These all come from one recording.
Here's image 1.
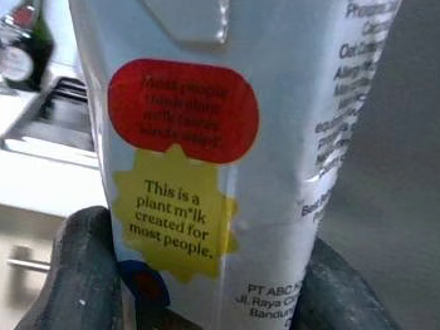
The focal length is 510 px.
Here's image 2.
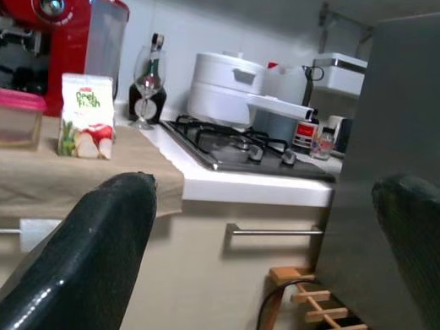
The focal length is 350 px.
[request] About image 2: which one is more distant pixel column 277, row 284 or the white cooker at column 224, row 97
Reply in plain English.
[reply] Of pixel column 277, row 284 and the white cooker at column 224, row 97, the one with the larger depth is the white cooker at column 224, row 97.
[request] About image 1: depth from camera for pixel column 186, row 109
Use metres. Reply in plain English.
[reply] Along the camera's viewing axis, pixel column 186, row 109 is 0.062 m out.
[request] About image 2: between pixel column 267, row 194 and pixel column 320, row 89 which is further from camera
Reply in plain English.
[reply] Of pixel column 267, row 194 and pixel column 320, row 89, the one sitting further away is pixel column 320, row 89.
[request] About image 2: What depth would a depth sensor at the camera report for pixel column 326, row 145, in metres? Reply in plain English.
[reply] The range from the camera to pixel column 326, row 145 is 0.972 m.
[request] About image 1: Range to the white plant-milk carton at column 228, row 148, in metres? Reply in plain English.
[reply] The white plant-milk carton at column 228, row 148 sits 0.061 m from the camera.
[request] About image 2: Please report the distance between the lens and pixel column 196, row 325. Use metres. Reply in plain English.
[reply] Relative to the camera, pixel column 196, row 325 sits at a depth of 0.630 m.
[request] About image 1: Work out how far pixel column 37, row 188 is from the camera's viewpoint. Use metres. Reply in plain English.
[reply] Looking through the camera, pixel column 37, row 188 is about 0.429 m away.
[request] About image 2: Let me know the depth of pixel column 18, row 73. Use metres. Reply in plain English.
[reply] The z-distance from the camera to pixel column 18, row 73 is 0.857 m.
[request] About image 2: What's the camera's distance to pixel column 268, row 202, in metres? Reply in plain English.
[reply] From the lens, pixel column 268, row 202 is about 0.587 m away.
